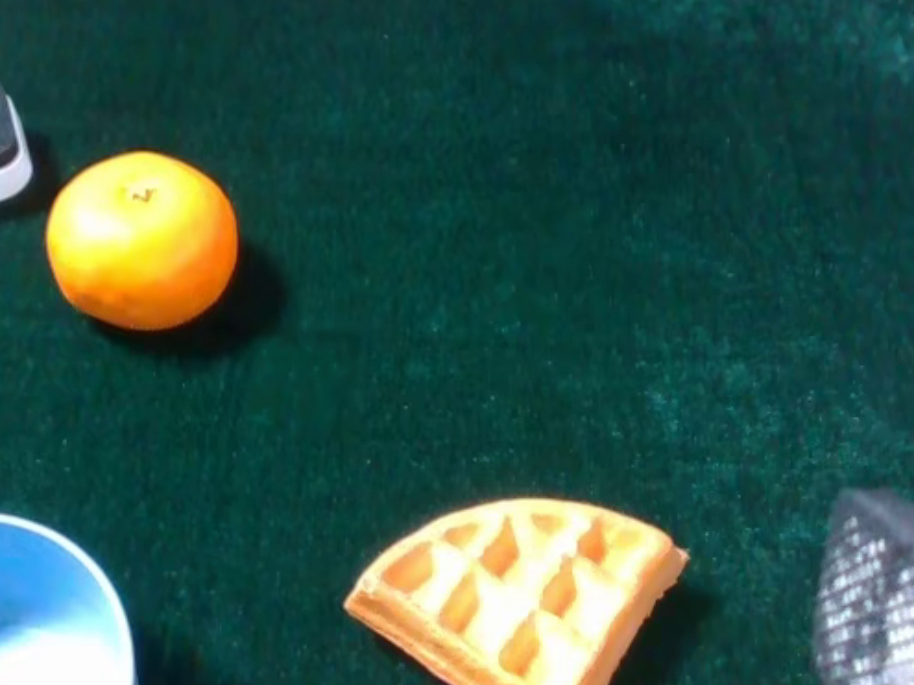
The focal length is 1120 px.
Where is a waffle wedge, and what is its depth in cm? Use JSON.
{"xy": [525, 606], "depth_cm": 36.1}
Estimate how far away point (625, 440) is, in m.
0.439
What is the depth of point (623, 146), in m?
0.544
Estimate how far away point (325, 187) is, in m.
0.523
